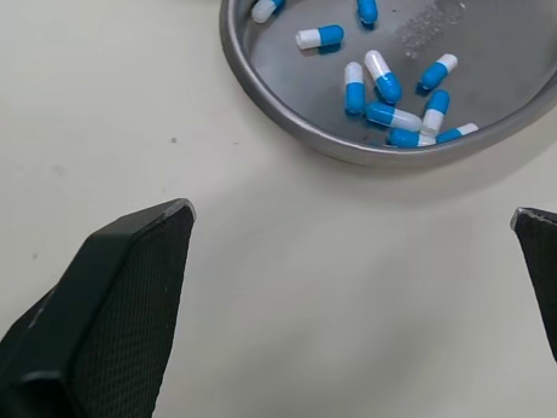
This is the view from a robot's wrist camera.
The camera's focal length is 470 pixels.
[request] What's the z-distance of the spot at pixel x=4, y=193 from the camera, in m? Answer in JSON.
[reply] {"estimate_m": 0.172}
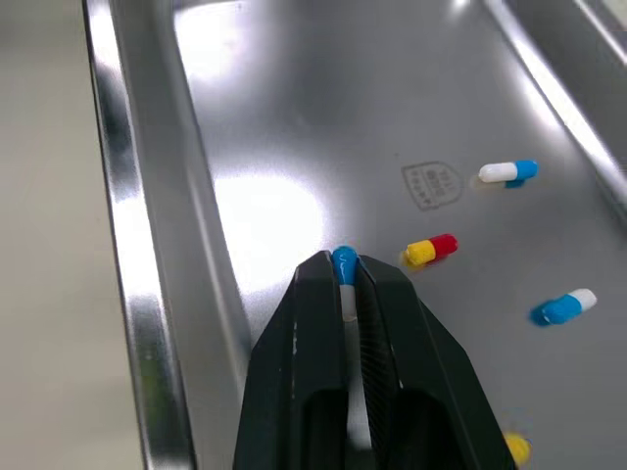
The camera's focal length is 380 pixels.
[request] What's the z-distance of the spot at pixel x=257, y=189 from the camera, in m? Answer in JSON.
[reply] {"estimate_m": 0.142}
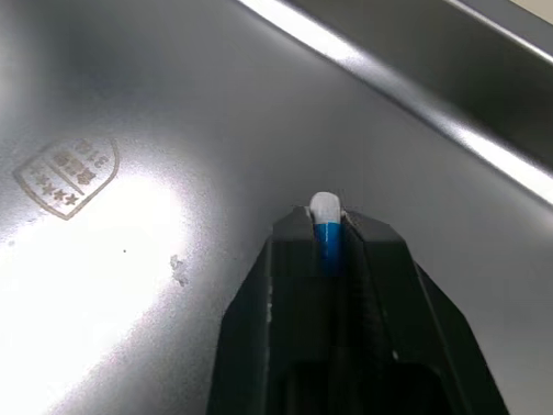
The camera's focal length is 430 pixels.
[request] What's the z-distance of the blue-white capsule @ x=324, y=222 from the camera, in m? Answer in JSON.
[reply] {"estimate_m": 0.101}
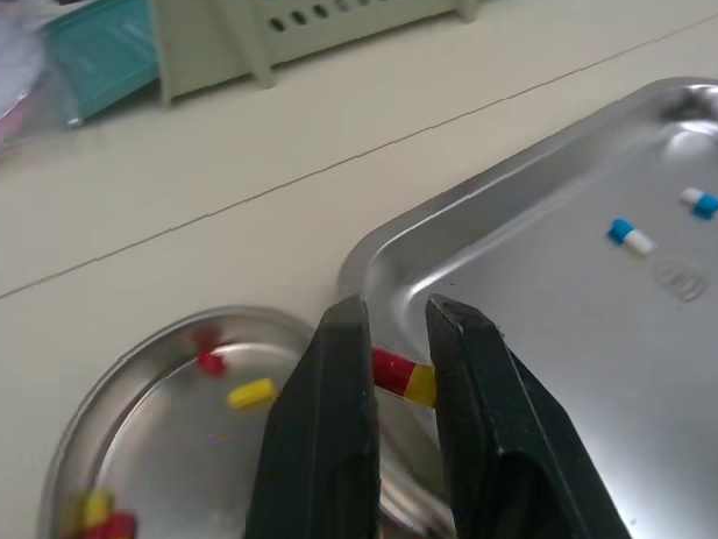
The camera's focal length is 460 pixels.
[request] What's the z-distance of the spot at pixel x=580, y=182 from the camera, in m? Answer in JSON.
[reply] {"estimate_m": 0.275}
